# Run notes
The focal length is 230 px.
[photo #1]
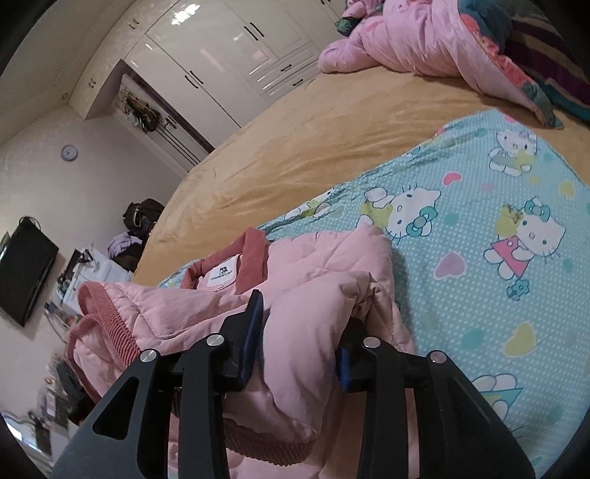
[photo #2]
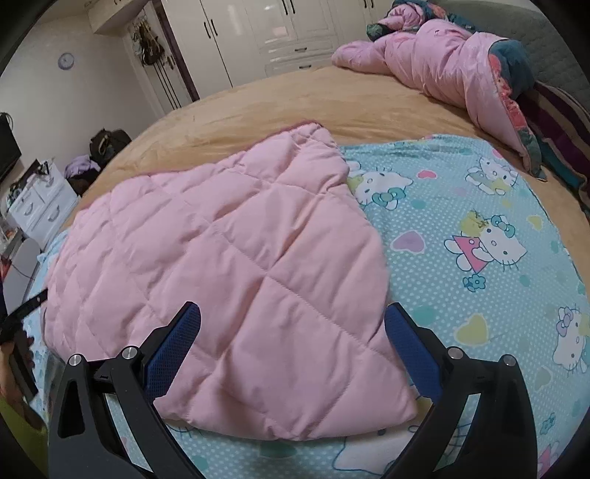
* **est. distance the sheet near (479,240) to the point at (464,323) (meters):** 0.101
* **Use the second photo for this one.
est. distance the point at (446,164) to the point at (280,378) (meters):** 0.345
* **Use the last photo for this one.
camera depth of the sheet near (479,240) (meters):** 0.184
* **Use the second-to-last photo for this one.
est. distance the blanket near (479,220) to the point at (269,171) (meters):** 0.512
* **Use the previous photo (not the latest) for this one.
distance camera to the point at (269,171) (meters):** 0.587
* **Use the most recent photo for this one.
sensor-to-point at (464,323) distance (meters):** 0.141
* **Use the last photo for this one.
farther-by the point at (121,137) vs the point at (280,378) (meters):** 1.379
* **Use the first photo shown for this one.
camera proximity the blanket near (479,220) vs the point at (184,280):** blanket near (479,220)
